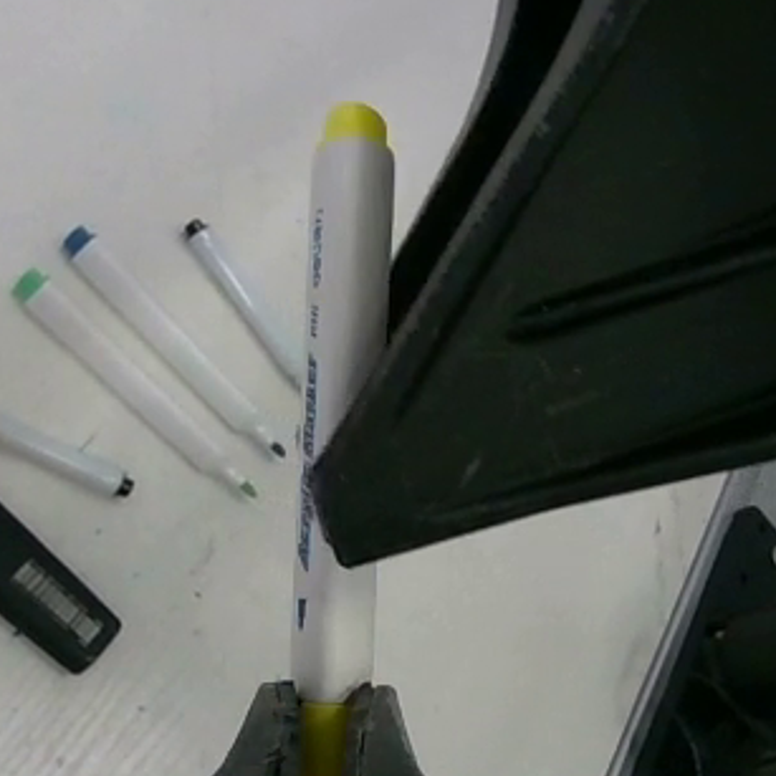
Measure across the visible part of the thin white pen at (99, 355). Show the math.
True size ≈ 11.0 cm
Edges: (19, 278), (243, 493)
Size in the image = √((243 − 19)² + (493 − 278)²) = 310 px
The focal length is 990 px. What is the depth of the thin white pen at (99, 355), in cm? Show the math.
Depth = focal length × true size ÷ size in the image = 990 × 11.0 ÷ 310 = 35.1 cm
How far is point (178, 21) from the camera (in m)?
0.412
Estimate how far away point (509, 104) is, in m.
0.162
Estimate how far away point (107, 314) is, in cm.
36.2
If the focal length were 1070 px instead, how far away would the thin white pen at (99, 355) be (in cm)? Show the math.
Depth = focal length × true size ÷ size in the image = 1070 × 11.0 ÷ 310 = 38.0 cm
